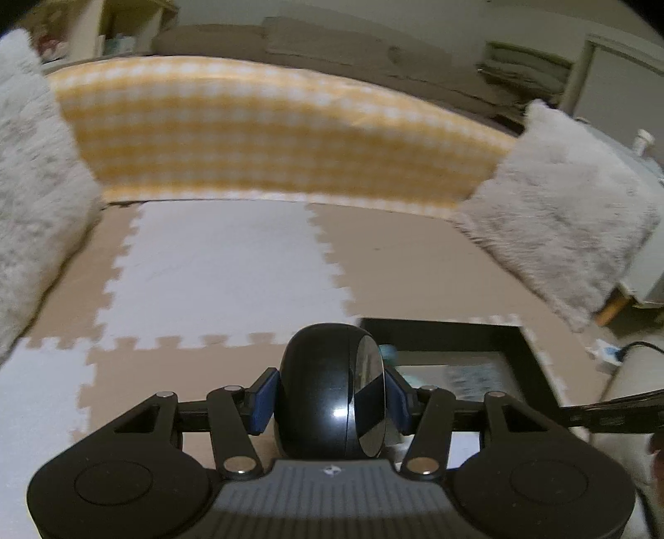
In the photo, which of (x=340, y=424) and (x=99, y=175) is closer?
(x=340, y=424)

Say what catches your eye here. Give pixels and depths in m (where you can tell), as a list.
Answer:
- foam mat [216,265]: 0.360 m
- black round mirror [332,394]

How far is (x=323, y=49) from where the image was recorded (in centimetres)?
113.1

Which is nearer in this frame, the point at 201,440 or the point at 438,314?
the point at 201,440

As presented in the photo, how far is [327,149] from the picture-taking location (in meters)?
0.443

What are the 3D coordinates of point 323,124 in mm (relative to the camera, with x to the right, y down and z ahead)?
(-11, -261, 400)

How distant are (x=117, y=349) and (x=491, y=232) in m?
0.621

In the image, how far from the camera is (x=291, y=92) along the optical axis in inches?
14.03

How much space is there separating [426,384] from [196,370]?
22.3 cm

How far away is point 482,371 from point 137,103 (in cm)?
56.9

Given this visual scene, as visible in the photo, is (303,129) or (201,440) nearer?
(201,440)

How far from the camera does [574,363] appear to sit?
38.5cm

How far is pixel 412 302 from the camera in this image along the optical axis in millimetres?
392

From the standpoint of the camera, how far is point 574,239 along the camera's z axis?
413mm

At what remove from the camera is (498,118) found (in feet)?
4.972

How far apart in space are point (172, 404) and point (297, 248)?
13.87 inches

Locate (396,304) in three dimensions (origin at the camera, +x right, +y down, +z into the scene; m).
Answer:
(0.082, 0.003, 0.383)

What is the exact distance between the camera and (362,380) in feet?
0.416
